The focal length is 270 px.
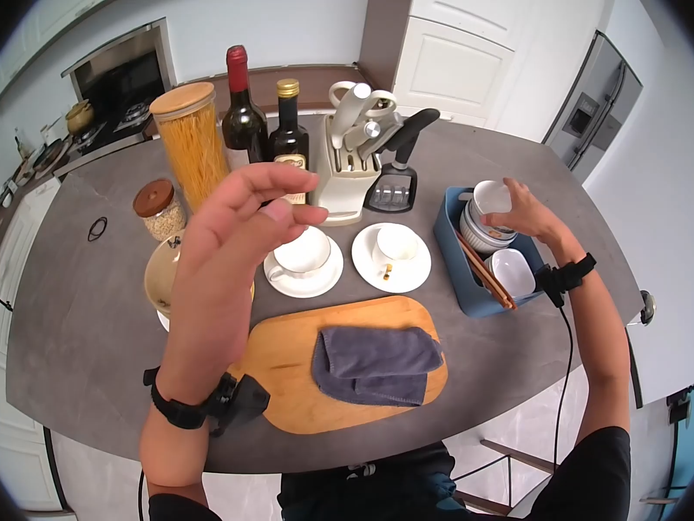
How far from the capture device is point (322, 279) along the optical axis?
16.48 inches

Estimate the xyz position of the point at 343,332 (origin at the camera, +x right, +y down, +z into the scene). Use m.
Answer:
(-0.005, 0.104, 0.378)

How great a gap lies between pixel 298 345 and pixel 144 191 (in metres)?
0.41

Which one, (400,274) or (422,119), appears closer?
(422,119)

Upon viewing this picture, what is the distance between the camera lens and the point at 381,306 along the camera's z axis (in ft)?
1.39

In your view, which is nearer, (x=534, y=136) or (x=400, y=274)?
(x=400, y=274)

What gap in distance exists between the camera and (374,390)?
33.7 cm

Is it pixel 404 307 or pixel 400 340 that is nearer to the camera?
pixel 400 340

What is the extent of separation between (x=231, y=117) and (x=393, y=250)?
0.34m

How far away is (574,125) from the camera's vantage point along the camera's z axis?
1.19 m

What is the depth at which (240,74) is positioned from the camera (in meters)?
0.27

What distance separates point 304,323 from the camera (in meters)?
0.40

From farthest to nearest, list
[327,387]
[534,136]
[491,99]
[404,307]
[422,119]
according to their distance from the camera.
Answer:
[534,136] → [491,99] → [404,307] → [327,387] → [422,119]

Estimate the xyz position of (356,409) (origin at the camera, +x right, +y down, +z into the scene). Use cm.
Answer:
(1.2, 20.7, 33.1)

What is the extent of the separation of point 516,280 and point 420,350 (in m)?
0.24

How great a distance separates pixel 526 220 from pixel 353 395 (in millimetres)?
360

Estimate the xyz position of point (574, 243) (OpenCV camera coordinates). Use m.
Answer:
(0.319, -0.025, 0.274)

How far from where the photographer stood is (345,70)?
1.29 metres

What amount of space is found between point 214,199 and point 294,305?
288 millimetres

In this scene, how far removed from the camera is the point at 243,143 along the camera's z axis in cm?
36.1

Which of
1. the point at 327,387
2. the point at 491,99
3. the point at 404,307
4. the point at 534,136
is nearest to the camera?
the point at 327,387

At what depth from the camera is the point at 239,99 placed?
1.004 ft

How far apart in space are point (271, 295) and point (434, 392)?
0.30 metres
